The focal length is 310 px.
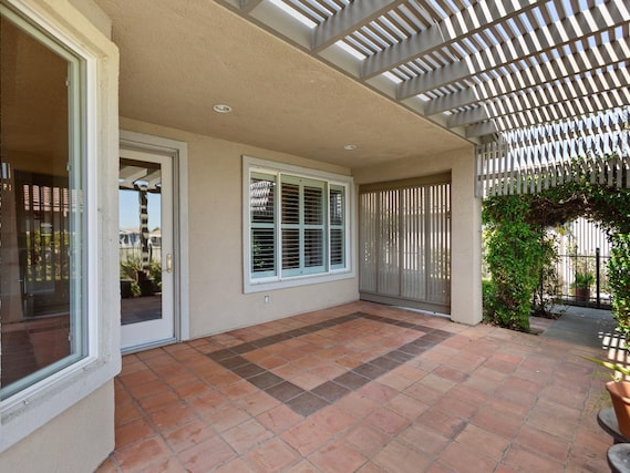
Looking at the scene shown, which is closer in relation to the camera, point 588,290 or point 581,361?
point 581,361

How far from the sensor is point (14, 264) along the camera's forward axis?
167cm

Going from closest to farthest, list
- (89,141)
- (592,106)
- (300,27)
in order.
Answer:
(89,141)
(300,27)
(592,106)

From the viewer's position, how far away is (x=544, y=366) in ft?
10.7

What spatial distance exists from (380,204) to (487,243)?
201 centimetres

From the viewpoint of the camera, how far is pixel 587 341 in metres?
4.00

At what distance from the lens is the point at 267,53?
2.29 meters

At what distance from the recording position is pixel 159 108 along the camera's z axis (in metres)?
3.25

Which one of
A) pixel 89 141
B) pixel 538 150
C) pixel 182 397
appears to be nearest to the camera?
pixel 89 141

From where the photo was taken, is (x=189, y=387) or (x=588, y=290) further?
(x=588, y=290)

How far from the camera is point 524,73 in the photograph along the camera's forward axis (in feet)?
9.15

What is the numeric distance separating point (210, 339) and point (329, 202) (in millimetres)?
3159

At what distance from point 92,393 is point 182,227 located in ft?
7.74

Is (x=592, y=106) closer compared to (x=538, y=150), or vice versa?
(x=592, y=106)

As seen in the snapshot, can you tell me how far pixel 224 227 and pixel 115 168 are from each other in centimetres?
241

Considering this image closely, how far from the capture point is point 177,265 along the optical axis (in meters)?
3.94

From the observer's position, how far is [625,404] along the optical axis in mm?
1543

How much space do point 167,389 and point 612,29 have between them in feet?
14.2

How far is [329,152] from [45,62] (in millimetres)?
3742

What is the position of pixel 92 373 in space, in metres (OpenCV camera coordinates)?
(-1.25, 0.77, 1.78)

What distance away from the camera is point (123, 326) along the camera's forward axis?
11.9ft

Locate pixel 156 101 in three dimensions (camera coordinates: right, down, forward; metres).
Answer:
(-1.55, -1.32, 3.09)

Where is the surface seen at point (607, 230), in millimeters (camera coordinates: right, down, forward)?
(4257, -81, 4545)
